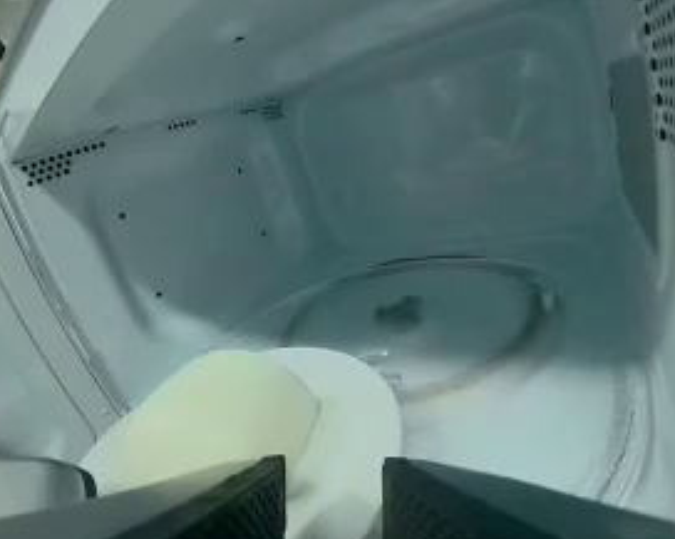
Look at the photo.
By my estimate, the point at 435,254 is 31.7 centimeters from the camera.
The estimated depth of the point at 465,301 from the camera is 22.5 centimeters.
Of the point at 626,125 and the point at 266,137, nearest the camera position is the point at 626,125.
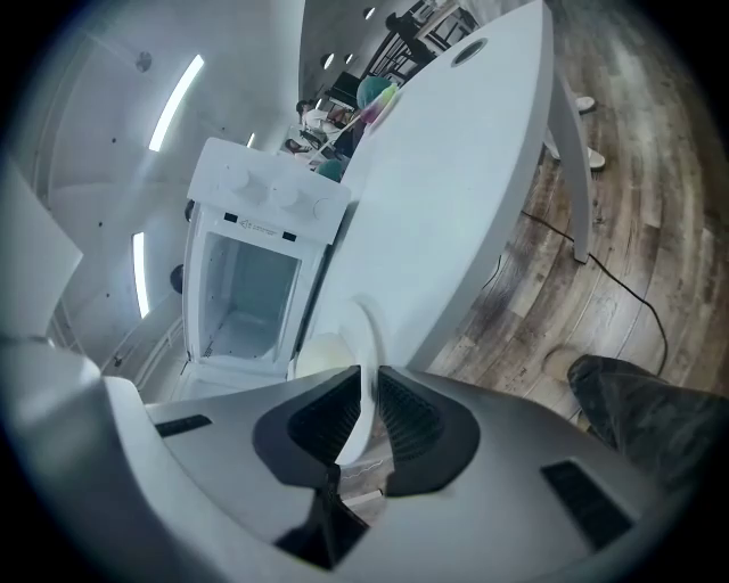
By my estimate, the point at 296,170 is 20.5 centimeters from the camera.
The estimated depth of the point at 453,164 from the camera is 10.0 centimeters.
Of the point at 300,310 and the point at 268,260, nearest the camera position is the point at 300,310.
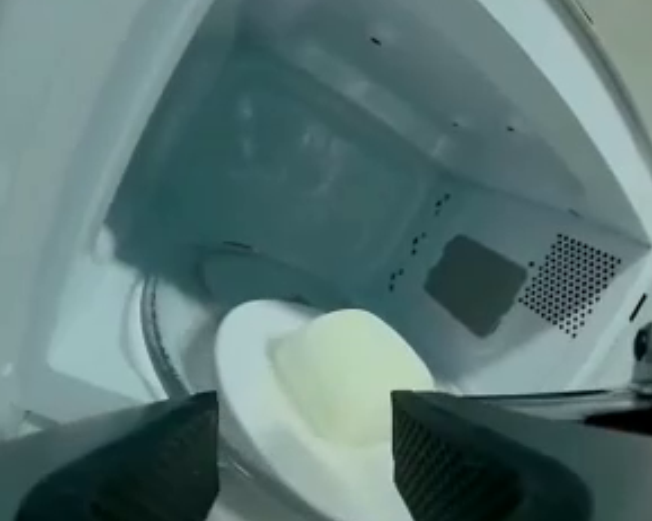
By my estimate, the turntable at 154,321 is 14.3 centimeters from the camera.
The estimated depth of the point at 235,226 from the camera is 34.9 centimeters.
Of the point at 242,181 and the point at 551,375, nearest the camera position is the point at 551,375.
